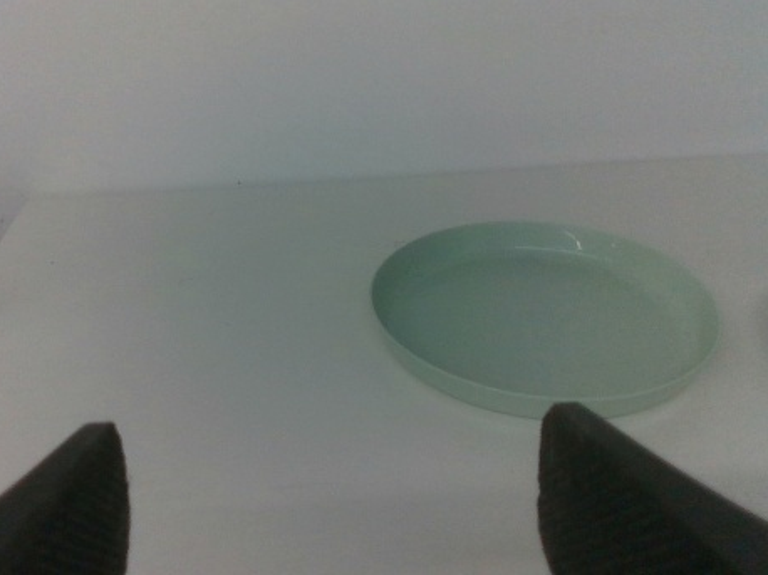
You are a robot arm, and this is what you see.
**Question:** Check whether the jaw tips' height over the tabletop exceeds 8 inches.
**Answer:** No.

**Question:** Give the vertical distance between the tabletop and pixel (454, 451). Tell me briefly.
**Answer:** Measured up from the tabletop, pixel (454, 451) is at 0.0 inches.

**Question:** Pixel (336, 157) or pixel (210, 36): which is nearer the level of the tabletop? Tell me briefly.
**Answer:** The one that's lower is pixel (336, 157).

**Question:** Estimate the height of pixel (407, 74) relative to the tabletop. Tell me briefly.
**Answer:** Relative to the tabletop, the height of pixel (407, 74) is 3.4 inches.

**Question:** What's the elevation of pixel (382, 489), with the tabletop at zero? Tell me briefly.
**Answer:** Pixel (382, 489) is 0.0 inches above the tabletop.

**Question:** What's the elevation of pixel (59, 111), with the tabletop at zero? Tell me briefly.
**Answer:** Pixel (59, 111) is 2.8 inches above the tabletop.

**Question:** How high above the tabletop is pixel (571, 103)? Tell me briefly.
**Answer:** Relative to the tabletop, the height of pixel (571, 103) is 2.1 inches.

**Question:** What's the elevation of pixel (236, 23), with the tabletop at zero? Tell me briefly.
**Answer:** Pixel (236, 23) is 5.1 inches above the tabletop.

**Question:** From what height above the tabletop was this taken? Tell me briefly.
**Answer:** The lens's height over the tabletop is 9.5 inches.

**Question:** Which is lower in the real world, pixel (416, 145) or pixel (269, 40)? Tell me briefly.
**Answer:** The one that's lower is pixel (416, 145).

